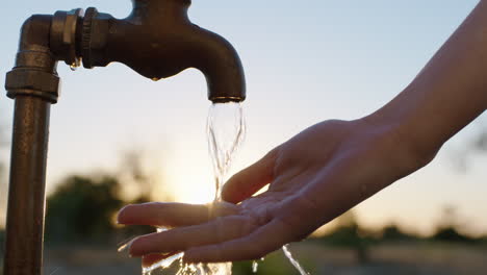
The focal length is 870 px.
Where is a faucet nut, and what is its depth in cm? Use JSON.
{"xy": [66, 35], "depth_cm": 49.2}
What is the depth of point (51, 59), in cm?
49.8
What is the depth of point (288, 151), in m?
0.56
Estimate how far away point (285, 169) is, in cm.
56.4
